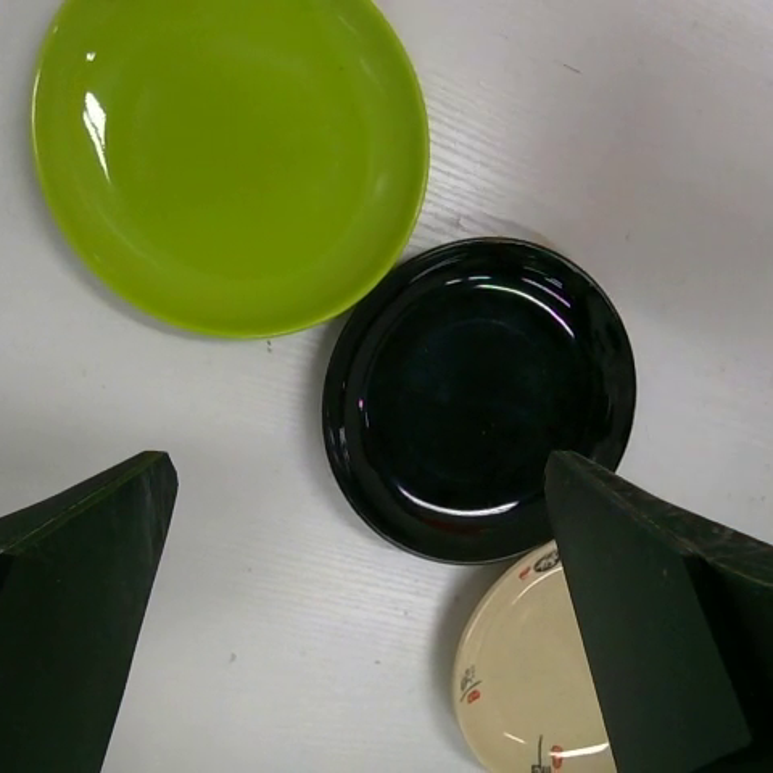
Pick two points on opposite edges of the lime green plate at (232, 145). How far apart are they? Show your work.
Physical size ≈ 14.9 cm
Edge pixels: (37, 168), (427, 168)
Apparent size = 427 − 37 = 390 px
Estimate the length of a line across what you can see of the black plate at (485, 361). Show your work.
Physical size ≈ 14.7 cm
Edge pixels: (364, 519), (588, 277)
Apparent size = √((588 − 364)² + (519 − 277)²) = 330 px
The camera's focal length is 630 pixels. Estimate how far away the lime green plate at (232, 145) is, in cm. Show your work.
Depth = focal length × physical size ÷ apparent size = 630 × 14.9 ÷ 390 = 24.1 cm
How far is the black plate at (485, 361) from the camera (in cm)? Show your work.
Depth = focal length × physical size ÷ apparent size = 630 × 14.7 ÷ 330 = 28.1 cm
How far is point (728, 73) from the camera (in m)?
0.296
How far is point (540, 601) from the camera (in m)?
0.325
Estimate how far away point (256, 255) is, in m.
0.259
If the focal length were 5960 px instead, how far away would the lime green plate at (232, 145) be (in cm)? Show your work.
Depth = focal length × physical size ÷ apparent size = 5960 × 14.9 ÷ 390 = 227.7 cm
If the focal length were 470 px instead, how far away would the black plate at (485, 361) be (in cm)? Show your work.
Depth = focal length × physical size ÷ apparent size = 470 × 14.7 ÷ 330 = 20.9 cm
